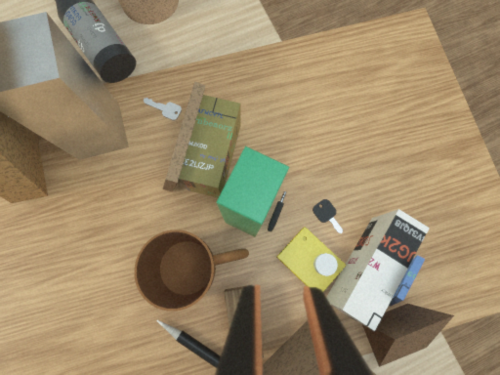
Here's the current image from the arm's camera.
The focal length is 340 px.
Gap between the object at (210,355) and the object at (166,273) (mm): 28
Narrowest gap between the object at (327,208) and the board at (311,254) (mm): 19
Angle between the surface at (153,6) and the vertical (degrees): 1
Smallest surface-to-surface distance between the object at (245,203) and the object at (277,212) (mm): 6
